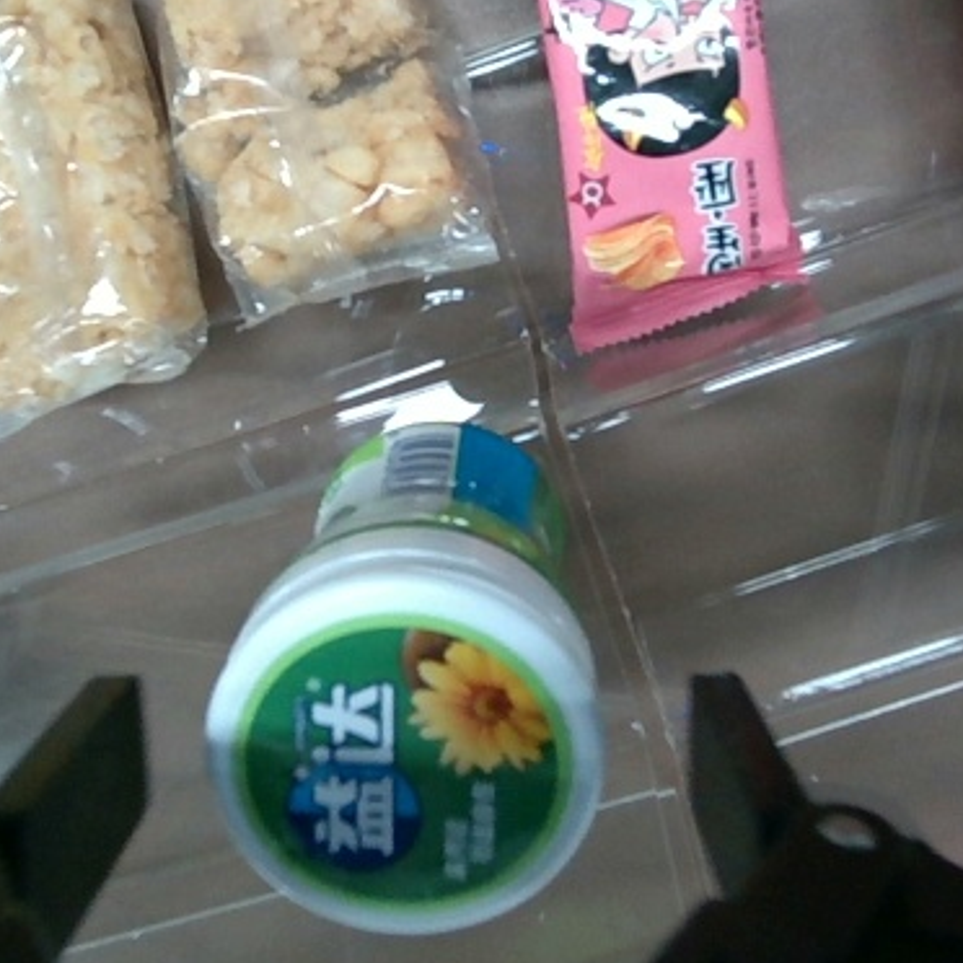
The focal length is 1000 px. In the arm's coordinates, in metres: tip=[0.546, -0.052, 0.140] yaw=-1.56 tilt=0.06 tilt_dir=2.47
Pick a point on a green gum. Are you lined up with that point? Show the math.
Green gum: pixel (405, 723)
Going straight down, the gripper lands at: (425, 691)
Gap right in the image: about 0.000 m
Gap up in the image: about 0.009 m, after correcting for the viewing angle (in raw pixels, the point is below the landing spot)
Image right, in the arm's axes = (cos(yaw), sin(yaw)) = (cos(-1.56), sin(-1.56)) = (0.011, -1.000)
Image up, in the arm's axes = (-sin(yaw), cos(yaw)) = (1.000, 0.011)
Move = gap right * image right + gap up * image up = 0.000 * (0.011, -1.000) + 0.009 * (1.000, 0.011) = (0.009, 0.000) m
New position = tip + move = (0.546, -0.052) + (0.009, 0.000) = (0.555, -0.052) m
Distance to move = sqrt(0.009^2 + 0.000^2) = 0.009 m
Lined up (within 0.02 m)? 0.009 < 0.02, so yes
